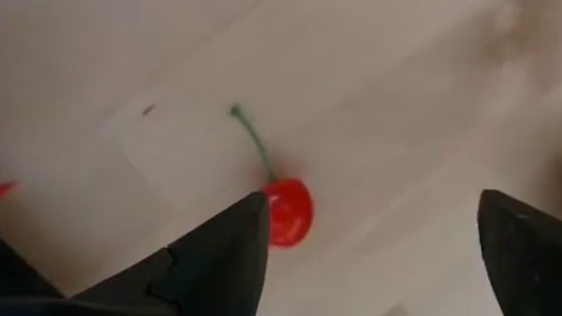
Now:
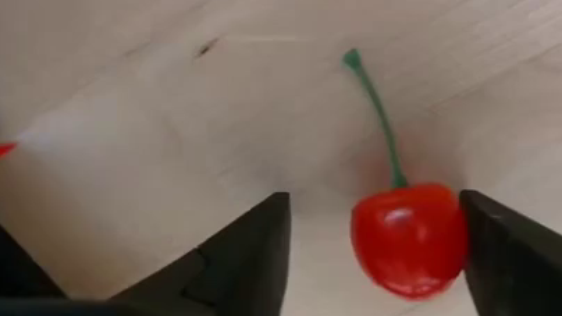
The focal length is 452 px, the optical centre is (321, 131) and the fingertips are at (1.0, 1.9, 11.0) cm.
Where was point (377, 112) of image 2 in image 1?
[254, 139]
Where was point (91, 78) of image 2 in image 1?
[71, 135]
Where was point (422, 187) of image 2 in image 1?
[285, 180]
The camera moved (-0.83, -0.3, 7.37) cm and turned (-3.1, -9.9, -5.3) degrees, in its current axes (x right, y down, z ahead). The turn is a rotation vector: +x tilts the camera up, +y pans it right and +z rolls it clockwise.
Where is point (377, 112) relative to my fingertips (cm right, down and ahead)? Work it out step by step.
In image 1: (254, 139)
Lens distortion: small
Without the rotation = (254, 139) rotated by (3.1, 9.9, 5.3) degrees = (333, 112)
Disparity in x = 333 - 377 = -44 px
Pixels from centre = 333 - 321 = 12 px
Depth = (focal length × move right - pixels from centre × move ahead) / disparity = (452 × (-0.83) - 12 × 7.37) / (-44) = (-375.16 - 88.44) / (-44) = -463.6 / (-44) = 10.5 cm
Right of the camera = (x - centre x) × depth / focal length = (377 - 321) × 10.5 / 452 = 1.3 cm
Down from the camera = (y - centre y) × depth / focal length = (112 - 131) × 10.5 / 452 = -0.4 cm
From the fingertips = (right, down, depth) - fingertips = (1.3, -0.4, 10.5) - (1.0, 1.9, 11.0) = (0.3, -2.3, -0.5) cm
Between the fingers? no
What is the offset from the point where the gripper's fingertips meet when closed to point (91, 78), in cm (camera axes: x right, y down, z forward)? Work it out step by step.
In image 1: (71, 135)
Lens distortion: small
Without the rotation = (71, 135) rotated by (3.1, 9.9, 5.3) degrees = (166, 93)
Disparity in x = 166 - 91 = 75 px
Pixels from centre = 166 - 321 = -155 px
Depth = (focal length × move right - pixels from centre × move ahead) / disparity = (452 × (-0.83) - (-155) × 7.37) / 75 = (-375.16 - (-1142.35)) / 75 = 767.19 / 75 = 10.2 cm
Right of the camera = (x - centre x) × depth / focal length = (91 - 321) × 10.2 / 452 = -5.2 cm
Down from the camera = (y - centre y) × depth / focal length = (78 - 131) × 10.2 / 452 = -1.2 cm
From the fingertips = (right, down, depth) - fingertips = (-5.2, -1.2, 10.2) - (1.0, 1.9, 11.0) = (-6.2, -3.1, -0.8) cm
Between the fingers? no
